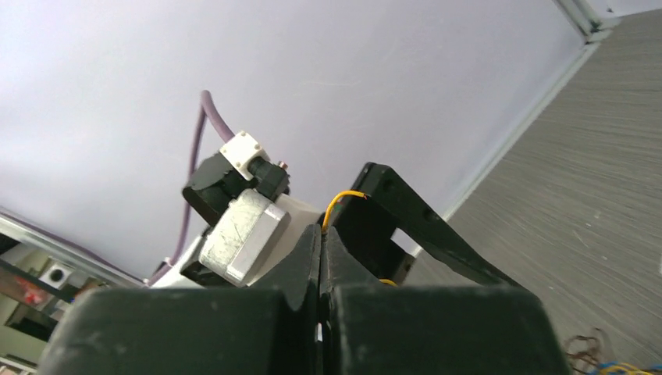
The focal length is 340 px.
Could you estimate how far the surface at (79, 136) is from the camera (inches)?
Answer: 24.9 in or so.
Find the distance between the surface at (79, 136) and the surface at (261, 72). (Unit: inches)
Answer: My estimate is 14.4 in.
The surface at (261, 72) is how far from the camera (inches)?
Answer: It's 25.6 in away.
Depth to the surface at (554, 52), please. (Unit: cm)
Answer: About 73.3 cm.
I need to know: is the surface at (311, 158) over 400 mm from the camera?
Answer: yes
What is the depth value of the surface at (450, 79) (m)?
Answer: It's 0.716 m away.
